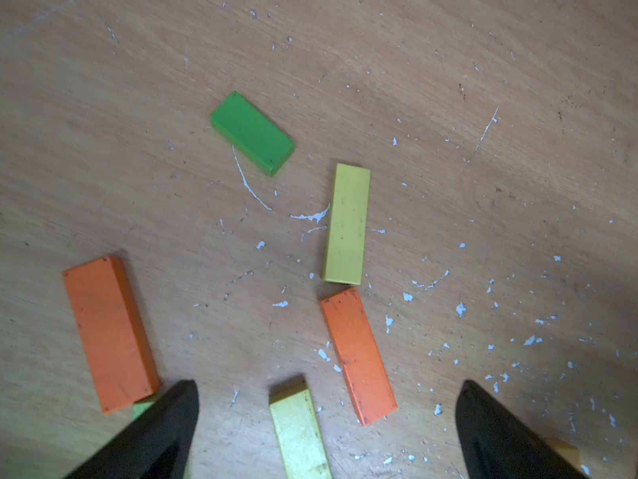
Work out how far the orange plank at x=357, y=354 is from the camera's viewpoint. Answer in millimeters.
195
How much distance separates the camera from the spot at x=415, y=172, in millimeters?
240
I want to know how far the spot at x=483, y=266 is from the camera. Answer in millimeters.
239
From the camera's point of view, is the spot at x=626, y=38 or the spot at x=83, y=287 farther away?
spot at x=626, y=38
please estimate depth for the spot at x=48, y=319
Answer in millimeters.
176
For this image, determine the depth of the spot at x=348, y=355. Answer in millimeters.
194
Tell me the distance from the viewpoint to the spot at x=63, y=406. Answer in millimeters.
171
